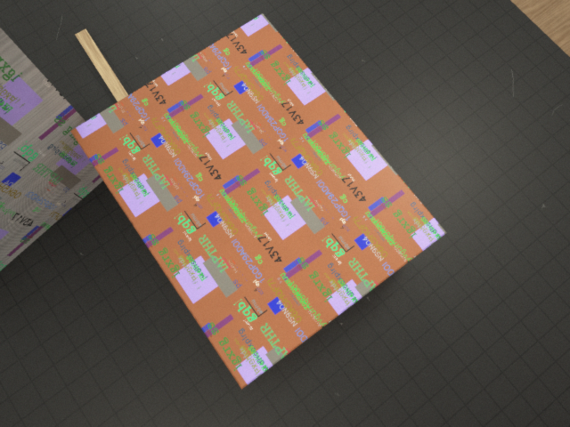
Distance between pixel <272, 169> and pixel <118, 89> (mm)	180
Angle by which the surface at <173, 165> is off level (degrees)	0
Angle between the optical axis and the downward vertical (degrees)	15
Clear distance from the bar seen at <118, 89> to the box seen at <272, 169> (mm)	43
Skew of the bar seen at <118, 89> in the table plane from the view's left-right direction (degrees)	56
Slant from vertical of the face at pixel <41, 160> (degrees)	0
